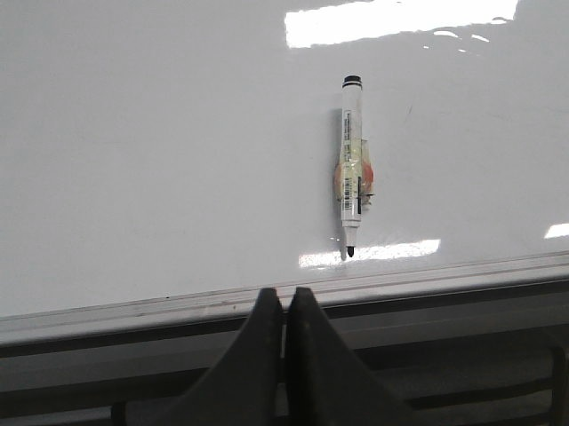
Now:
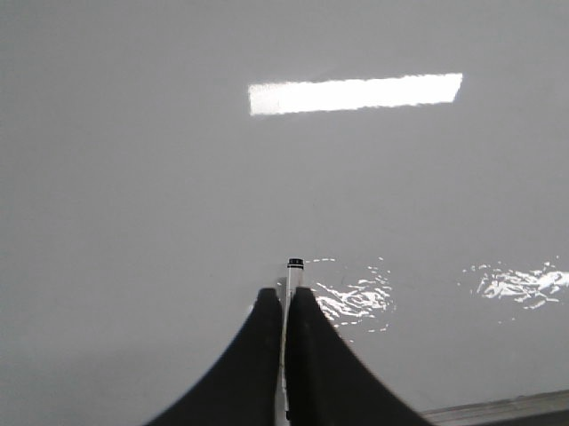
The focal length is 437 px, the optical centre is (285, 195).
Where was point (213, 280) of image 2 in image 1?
[256, 114]
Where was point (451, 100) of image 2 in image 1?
out of view
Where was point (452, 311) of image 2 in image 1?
[553, 143]
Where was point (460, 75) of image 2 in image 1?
out of view
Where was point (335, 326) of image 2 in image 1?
[404, 163]
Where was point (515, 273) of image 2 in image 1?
out of view
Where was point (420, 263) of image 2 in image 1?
[509, 88]
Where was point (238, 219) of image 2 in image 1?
[282, 45]
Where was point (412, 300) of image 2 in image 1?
[500, 132]
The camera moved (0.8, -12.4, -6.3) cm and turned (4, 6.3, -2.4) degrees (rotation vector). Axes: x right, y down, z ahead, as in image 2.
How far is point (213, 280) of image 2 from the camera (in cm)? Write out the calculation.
Match in image 1: (256, 114)
Lens distortion: small
With the camera's turn undone = (256, 114) rotated by (-4, -6.3, 2.4) degrees = (211, 142)
Shift in y = 142 − 280 = -138 px
Pixels from centre = 142 − 195 = -53 px
Depth = (focal length × move down − pixels from centre × move ahead) ÷ shift = (437 × (-12.4) − (-53) × (-6.3)) ÷ (-138) = (-5418.8 − 333.9) ÷ (-138) = -5752.7 ÷ (-138) = 41.7 cm
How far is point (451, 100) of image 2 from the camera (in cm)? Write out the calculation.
Match in image 1: out of view, so can't triangulate
Depth ≈ 50.0 cm
